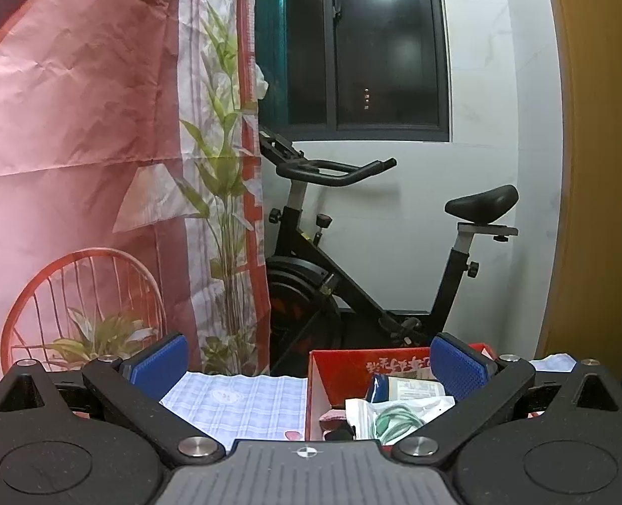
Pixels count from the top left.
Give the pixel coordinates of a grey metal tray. Not in frame.
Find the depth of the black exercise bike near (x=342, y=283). Approximately 130.1cm.
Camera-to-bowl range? Not found.
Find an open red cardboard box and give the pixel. (x=346, y=362)
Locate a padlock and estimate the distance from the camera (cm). Padlock not visible.
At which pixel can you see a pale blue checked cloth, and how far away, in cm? (x=236, y=397), 67.4cm
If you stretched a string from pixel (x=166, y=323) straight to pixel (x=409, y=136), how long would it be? Approximately 114.0cm.
